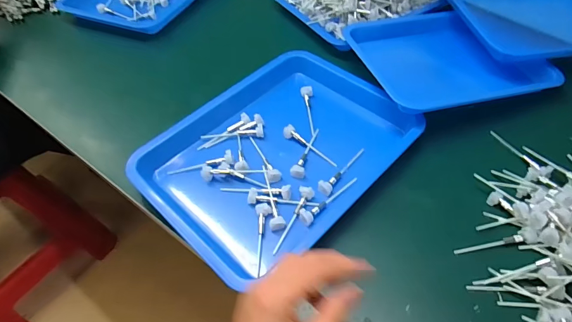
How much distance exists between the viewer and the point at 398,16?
0.671 meters

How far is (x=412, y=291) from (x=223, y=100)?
362mm

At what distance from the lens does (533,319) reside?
353 millimetres

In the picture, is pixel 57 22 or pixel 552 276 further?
pixel 57 22

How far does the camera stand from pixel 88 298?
118.0 centimetres

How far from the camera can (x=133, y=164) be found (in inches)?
19.34

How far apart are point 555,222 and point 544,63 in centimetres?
28.4

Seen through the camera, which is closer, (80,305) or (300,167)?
(300,167)

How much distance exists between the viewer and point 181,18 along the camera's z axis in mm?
819

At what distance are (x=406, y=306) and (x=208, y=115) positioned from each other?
36.3 centimetres

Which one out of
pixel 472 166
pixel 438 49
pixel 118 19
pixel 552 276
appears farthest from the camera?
pixel 118 19

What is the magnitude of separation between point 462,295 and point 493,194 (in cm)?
12.8

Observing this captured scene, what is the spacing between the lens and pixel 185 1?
32.01 inches

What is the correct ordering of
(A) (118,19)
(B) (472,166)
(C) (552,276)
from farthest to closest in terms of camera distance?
(A) (118,19) → (B) (472,166) → (C) (552,276)

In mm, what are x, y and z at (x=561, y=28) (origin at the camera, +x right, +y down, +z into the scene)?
(516, -249, 665)

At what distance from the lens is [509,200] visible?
422 millimetres

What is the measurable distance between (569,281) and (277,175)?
12.94 inches

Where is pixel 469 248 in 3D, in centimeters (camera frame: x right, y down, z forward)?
(20.1, 9.5, 40.6)

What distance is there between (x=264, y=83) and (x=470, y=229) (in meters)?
0.360

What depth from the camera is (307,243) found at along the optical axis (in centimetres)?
41.2

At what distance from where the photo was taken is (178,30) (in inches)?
31.86

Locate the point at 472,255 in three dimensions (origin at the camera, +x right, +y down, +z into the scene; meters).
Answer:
(0.203, 0.102, 0.401)

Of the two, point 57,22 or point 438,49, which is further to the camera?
point 57,22
